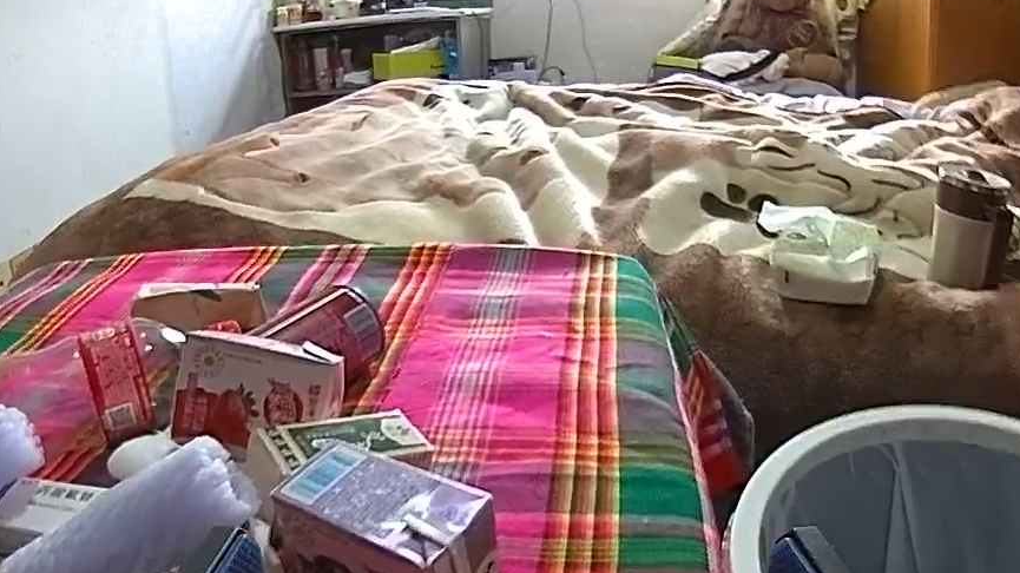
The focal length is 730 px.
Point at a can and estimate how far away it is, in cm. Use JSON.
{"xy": [337, 318], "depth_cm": 37.7}
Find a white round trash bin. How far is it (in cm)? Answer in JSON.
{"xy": [1019, 547], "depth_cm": 31.4}
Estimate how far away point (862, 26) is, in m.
2.284
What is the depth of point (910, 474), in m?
0.343
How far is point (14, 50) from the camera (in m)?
1.248
